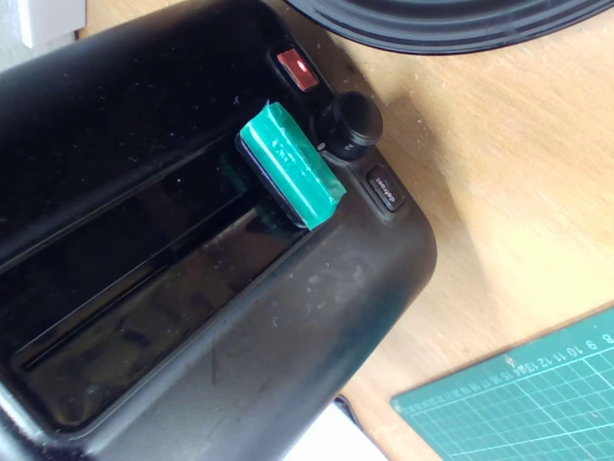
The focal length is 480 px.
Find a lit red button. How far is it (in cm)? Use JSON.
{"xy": [297, 69], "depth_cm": 21.3}
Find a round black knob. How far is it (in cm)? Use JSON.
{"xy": [350, 123], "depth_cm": 19.9}
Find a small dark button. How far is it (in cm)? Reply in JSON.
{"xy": [384, 188], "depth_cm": 22.2}
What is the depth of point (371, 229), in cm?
21.5
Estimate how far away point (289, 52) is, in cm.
21.4
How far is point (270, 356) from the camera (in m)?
0.180
